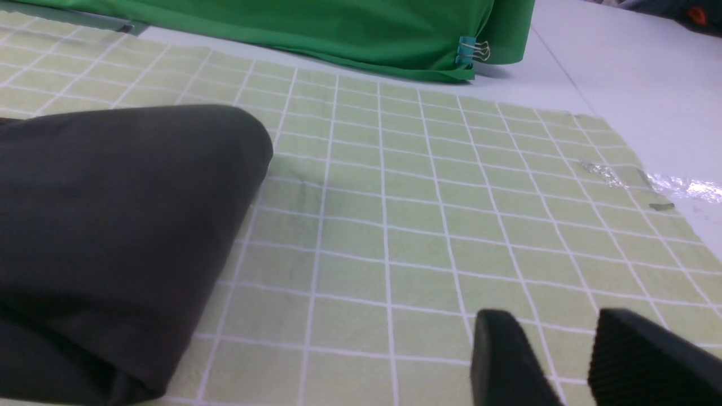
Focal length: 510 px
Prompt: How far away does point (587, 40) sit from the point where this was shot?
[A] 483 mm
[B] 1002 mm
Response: [B]

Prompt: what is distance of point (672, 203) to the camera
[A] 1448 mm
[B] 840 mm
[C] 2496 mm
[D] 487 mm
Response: [D]

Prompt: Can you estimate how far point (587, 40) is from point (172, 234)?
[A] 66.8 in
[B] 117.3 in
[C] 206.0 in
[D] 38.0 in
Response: [D]

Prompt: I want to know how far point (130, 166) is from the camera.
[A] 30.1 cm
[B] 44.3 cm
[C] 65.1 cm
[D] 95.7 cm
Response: [A]

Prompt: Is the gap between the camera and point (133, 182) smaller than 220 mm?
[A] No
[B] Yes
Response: [A]

